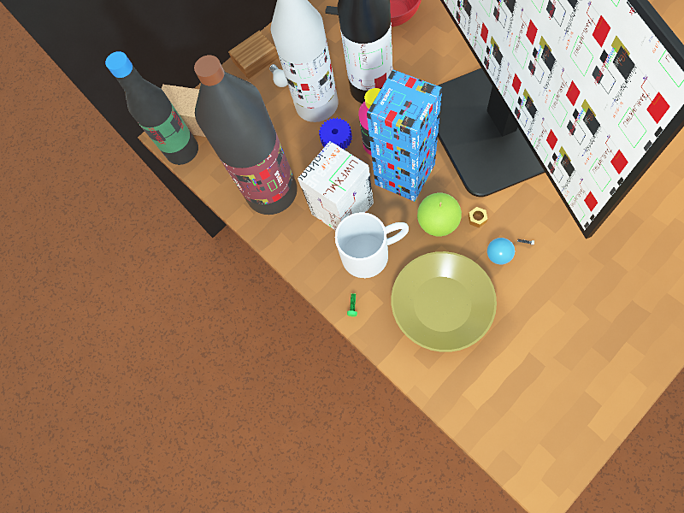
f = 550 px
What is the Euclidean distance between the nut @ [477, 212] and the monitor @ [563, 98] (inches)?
9.6
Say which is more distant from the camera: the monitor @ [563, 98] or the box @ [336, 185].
box
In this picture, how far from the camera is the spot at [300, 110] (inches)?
36.5
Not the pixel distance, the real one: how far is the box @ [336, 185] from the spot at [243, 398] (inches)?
38.7
